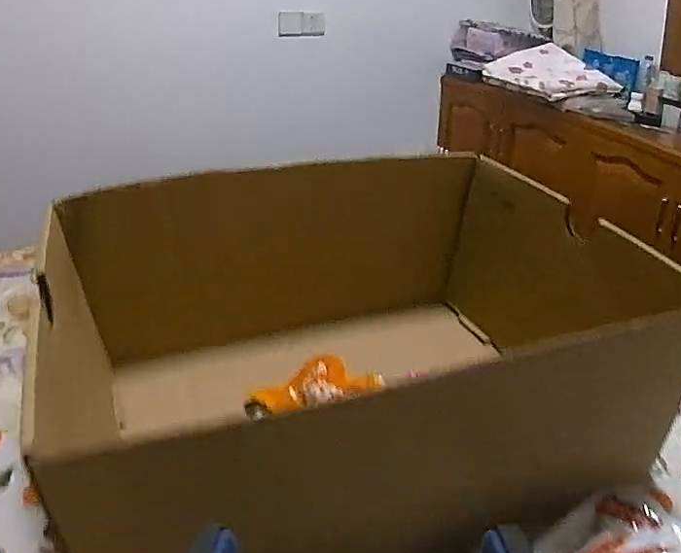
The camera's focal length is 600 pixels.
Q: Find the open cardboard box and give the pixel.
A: (367, 488)
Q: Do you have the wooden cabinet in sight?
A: Yes
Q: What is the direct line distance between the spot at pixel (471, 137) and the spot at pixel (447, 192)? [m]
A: 1.85
